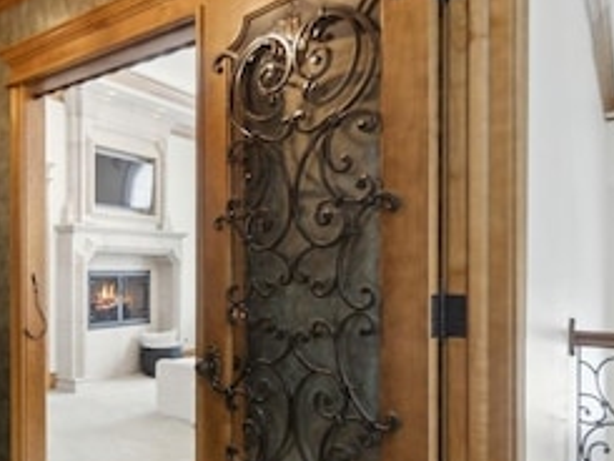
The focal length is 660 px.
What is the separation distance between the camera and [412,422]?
178 centimetres

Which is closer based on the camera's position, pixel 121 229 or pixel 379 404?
pixel 379 404

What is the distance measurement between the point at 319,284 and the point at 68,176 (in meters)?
5.38

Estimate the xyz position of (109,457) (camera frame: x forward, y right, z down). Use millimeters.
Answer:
(4107, -1316, 1513)

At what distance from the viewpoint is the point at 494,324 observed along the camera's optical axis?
1.79 metres

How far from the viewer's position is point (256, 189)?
214 centimetres

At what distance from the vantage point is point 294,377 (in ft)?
6.66

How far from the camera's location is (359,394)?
1.90m

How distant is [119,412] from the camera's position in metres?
5.47

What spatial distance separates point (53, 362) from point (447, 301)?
18.9ft

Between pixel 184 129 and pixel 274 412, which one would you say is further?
pixel 184 129

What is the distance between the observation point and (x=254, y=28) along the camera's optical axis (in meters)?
2.19

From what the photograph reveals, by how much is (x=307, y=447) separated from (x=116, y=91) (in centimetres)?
579

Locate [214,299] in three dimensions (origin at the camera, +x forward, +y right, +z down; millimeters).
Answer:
(2173, -322, 234)

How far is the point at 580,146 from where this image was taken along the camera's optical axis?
11.5ft

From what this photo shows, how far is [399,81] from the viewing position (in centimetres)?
186

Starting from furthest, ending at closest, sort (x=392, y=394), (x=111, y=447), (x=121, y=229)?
(x=121, y=229), (x=111, y=447), (x=392, y=394)

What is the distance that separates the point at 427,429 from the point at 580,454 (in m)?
1.88

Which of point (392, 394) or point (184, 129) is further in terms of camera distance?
point (184, 129)

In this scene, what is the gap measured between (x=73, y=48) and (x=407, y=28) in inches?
63.5

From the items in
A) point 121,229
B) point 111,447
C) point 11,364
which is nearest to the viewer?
point 11,364

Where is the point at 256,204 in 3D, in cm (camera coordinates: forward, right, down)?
(213, -18, -8)

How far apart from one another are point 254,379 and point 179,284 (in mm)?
6247
